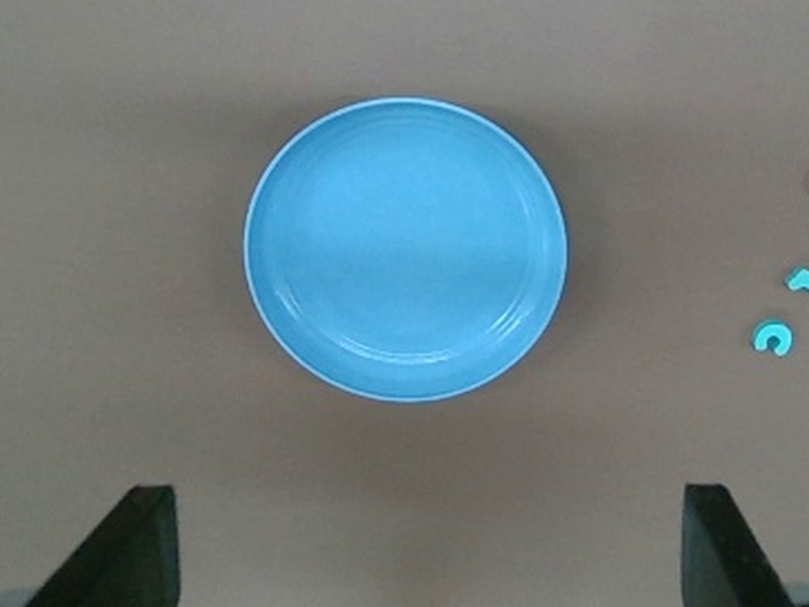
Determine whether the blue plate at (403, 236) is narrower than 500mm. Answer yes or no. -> yes
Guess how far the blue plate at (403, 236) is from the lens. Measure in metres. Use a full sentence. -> Measured from the camera, the blue plate at (403, 236) is 0.550m away.
